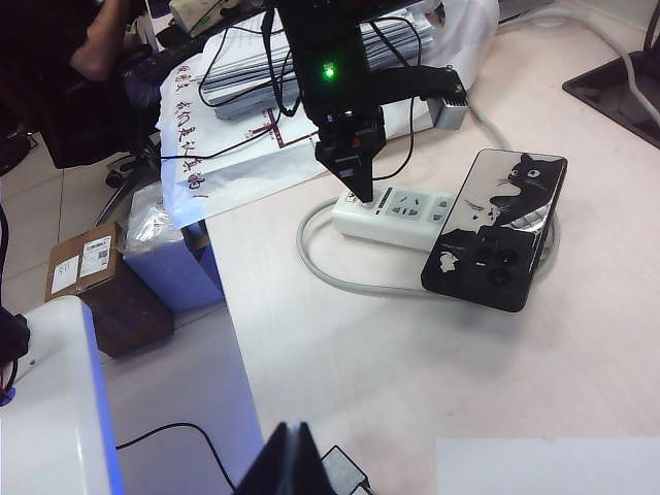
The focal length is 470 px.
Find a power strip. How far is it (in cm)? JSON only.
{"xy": [406, 217], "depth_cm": 44.2}
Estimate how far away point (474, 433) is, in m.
0.336
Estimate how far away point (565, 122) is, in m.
0.525
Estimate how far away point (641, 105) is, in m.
0.510
